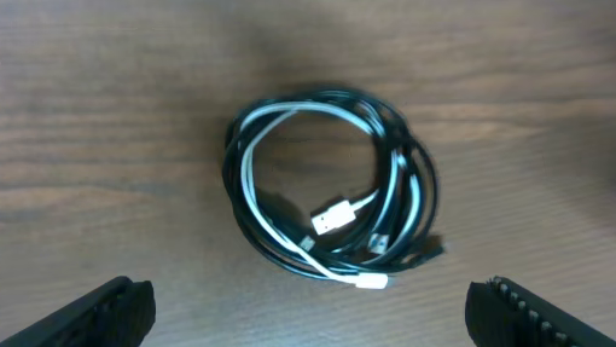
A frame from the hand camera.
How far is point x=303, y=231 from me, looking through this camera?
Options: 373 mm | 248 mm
248 mm
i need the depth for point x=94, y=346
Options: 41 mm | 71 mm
71 mm
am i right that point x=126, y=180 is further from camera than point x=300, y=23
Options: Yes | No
No
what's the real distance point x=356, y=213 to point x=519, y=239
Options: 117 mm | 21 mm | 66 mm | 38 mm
117 mm
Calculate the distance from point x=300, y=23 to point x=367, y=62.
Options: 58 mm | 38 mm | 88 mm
58 mm
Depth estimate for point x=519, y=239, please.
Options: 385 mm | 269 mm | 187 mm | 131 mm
269 mm
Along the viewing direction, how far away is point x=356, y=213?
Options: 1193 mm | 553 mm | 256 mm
256 mm
